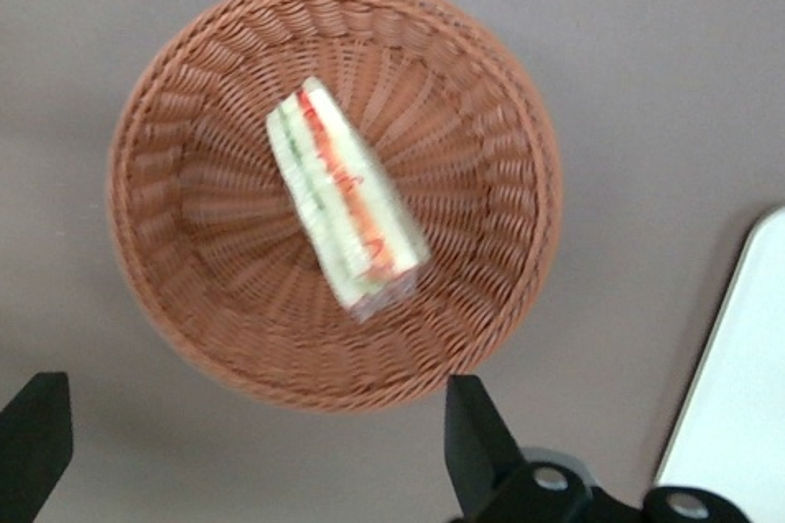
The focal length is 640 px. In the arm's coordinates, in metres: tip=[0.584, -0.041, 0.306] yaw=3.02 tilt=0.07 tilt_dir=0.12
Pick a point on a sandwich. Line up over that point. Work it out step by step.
Sandwich: pixel (344, 204)
Where the gripper would land: (311, 202)
Offset right in the image ≈ 0.020 m
Offset up in the image ≈ 0.000 m
Image right, in the arm's axes = (cos(yaw), sin(yaw)) = (cos(3.02), sin(3.02)) = (-0.993, 0.121)
Image up, in the arm's axes = (-sin(yaw), cos(yaw)) = (-0.121, -0.993)
Move = offset right × image right + offset up × image up = 0.020 × (-0.993, 0.121) + 0.000 × (-0.121, -0.993) = (-0.020, 0.002) m
Goal = tip + move = (0.584, -0.041) + (-0.020, 0.002) = (0.564, -0.039) m
Distance to move = √((-0.020)² + 0.002²) = 0.02010 m
Lined up before moving (within 0.02 m)? 0.02010 ≥ 0.02, so no
